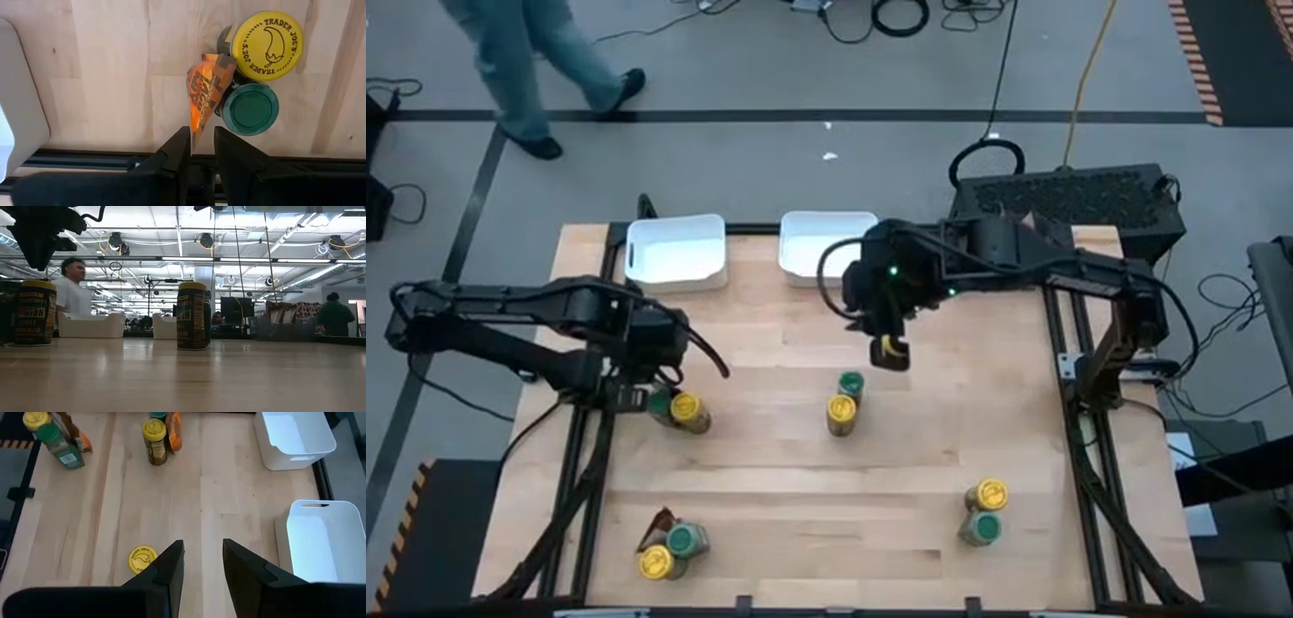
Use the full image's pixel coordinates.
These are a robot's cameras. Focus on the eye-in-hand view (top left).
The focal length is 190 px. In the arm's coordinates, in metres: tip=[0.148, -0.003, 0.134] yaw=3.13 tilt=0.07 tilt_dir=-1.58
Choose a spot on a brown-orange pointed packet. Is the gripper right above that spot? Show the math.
Brown-orange pointed packet: pixel (208, 86)
Going straight down, the gripper lands at: (192, 89)
Error right in the picture ≈ 0.010 m
Error up in the picture ≈ 0.020 m
Picture right, in the arm's axes = (cos(yaw), sin(yaw)) = (cos(3.13), sin(3.13)) = (-1.000, 0.012)
Picture up, in the arm's axes = (-sin(yaw), cos(yaw)) = (-0.012, -1.000)
Move = error right * picture right + error up * picture up = 0.010 * (-1.000, 0.012) + 0.020 * (-0.012, -1.000) = (-0.010, -0.020) m
Target = tip + move = (0.148, -0.003) + (-0.010, -0.020) = (0.138, -0.023) m
Distance to move = sqrt((-0.010)^2 + (-0.020)^2) = 0.022 m
Lined up (within 0.02 m)? 0.022 >= 0.02, so no
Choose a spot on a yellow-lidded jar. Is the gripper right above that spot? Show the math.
Yellow-lidded jar: pixel (268, 44)
Going straight down, the gripper lands at: (192, 89)
Error right in the picture ≈ 0.046 m
Error up in the picture ≈ 0.054 m
Picture right, in the arm's axes = (cos(yaw), sin(yaw)) = (cos(3.13), sin(3.13)) = (-1.000, 0.012)
Picture up, in the arm's axes = (-sin(yaw), cos(yaw)) = (-0.012, -1.000)
Move = error right * picture right + error up * picture up = 0.046 * (-1.000, 0.012) + 0.054 * (-0.012, -1.000) = (-0.047, -0.053) m
Target = tip + move = (0.148, -0.003) + (-0.047, -0.053) = (0.101, -0.056) m
Distance to move = sqrt((-0.047)^2 + (-0.053)^2) = 0.071 m
Lined up (within 0.02 m)? 0.071 >= 0.02, so no
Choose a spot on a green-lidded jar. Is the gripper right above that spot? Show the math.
Green-lidded jar: pixel (250, 108)
Going straight down, the gripper lands at: (192, 89)
Error right in the picture ≈ 0.039 m
Error up in the picture ≈ 0.006 m (measured parallel to the ground, though from here the point appears below the landing spot)
Picture right, in the arm's axes = (cos(yaw), sin(yaw)) = (cos(3.13), sin(3.13)) = (-1.000, 0.012)
Picture up, in the arm's axes = (-sin(yaw), cos(yaw)) = (-0.012, -1.000)
Move = error right * picture right + error up * picture up = 0.039 * (-1.000, 0.012) + 0.006 * (-0.012, -1.000) = (-0.039, -0.006) m
Target = tip + move = (0.148, -0.003) + (-0.039, -0.006) = (0.109, -0.009) m
Distance to move = sqrt((-0.039)^2 + (-0.006)^2) = 0.039 m
Lined up (within 0.02 m)? 0.039 >= 0.02, so no
